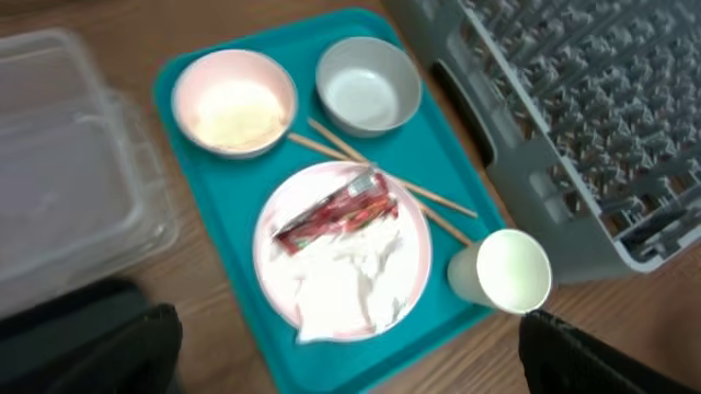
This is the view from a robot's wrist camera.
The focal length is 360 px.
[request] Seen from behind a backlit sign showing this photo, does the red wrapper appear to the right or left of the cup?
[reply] right
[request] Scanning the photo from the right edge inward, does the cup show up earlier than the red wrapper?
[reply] yes
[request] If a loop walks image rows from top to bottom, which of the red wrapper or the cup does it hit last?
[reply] the cup
